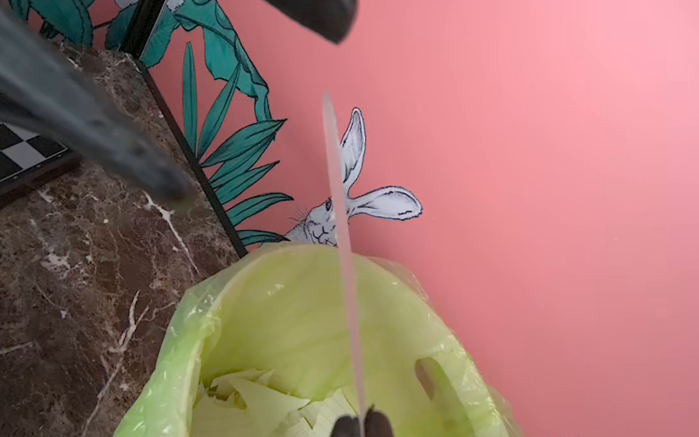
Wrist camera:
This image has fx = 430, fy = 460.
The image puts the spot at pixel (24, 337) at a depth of 45cm.
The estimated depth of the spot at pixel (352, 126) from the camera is 60cm.
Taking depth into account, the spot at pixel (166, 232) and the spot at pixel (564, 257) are 53cm apart.
